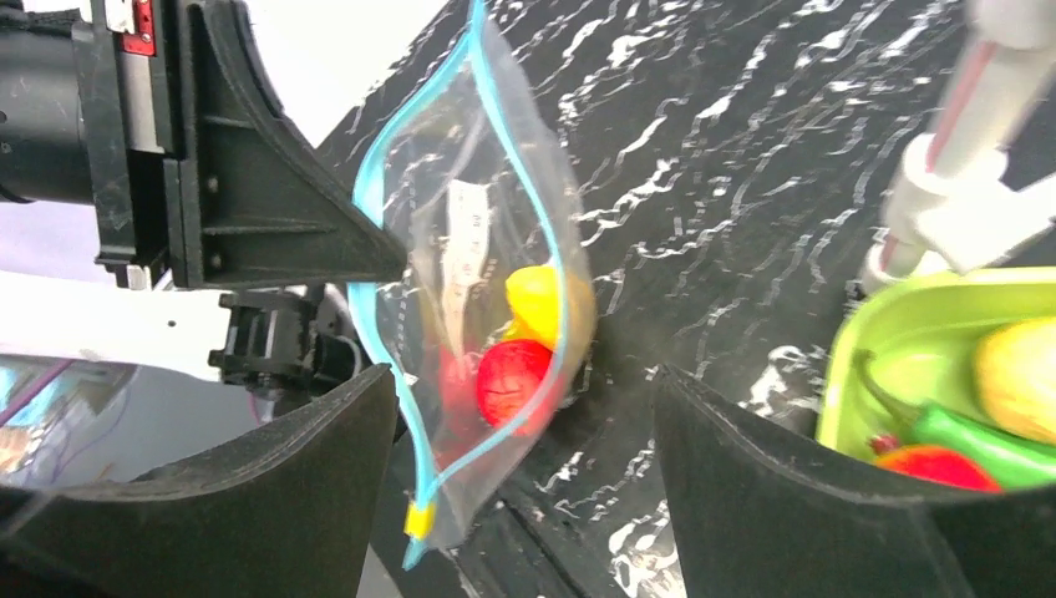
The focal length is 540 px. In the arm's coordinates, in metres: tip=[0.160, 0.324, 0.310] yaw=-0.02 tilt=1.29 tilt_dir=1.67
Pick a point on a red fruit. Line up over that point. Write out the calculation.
Red fruit: pixel (925, 461)
Where the gripper would land: (676, 466)
Error right in the image ≈ 0.145 m
Error up in the image ≈ -0.010 m
Image right, in the arm's axes = (cos(yaw), sin(yaw)) = (cos(-0.02), sin(-0.02)) = (1.000, -0.020)
Image up, in the arm's axes = (-sin(yaw), cos(yaw)) = (0.020, 1.000)
Move = error right × image right + error up × image up = 0.145 × (1.000, -0.020) + (-0.010) × (0.020, 1.000) = (0.145, -0.013) m
New position = tip + move = (0.160, 0.324) + (0.145, -0.013) = (0.305, 0.311) m
Length of the move = √(0.145² + (-0.013)²) = 0.146 m
Already lined up (within 0.02 m)? 0.146 ≥ 0.02, so no
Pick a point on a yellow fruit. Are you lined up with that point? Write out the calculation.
Yellow fruit: pixel (1018, 349)
Where the gripper would land: (676, 466)
Error right in the image ≈ 0.204 m
Error up in the image ≈ 0.048 m
Image right, in the arm's axes = (cos(yaw), sin(yaw)) = (cos(-0.02), sin(-0.02)) = (1.000, -0.020)
Image up, in the arm's axes = (-sin(yaw), cos(yaw)) = (0.020, 1.000)
Move = error right × image right + error up × image up = 0.204 × (1.000, -0.020) + 0.048 × (0.020, 1.000) = (0.205, 0.044) m
New position = tip + move = (0.160, 0.324) + (0.205, 0.044) = (0.365, 0.368) m
Length of the move = √(0.205² + 0.044²) = 0.210 m
Lined up (within 0.02 m)? 0.210 ≥ 0.02, so no
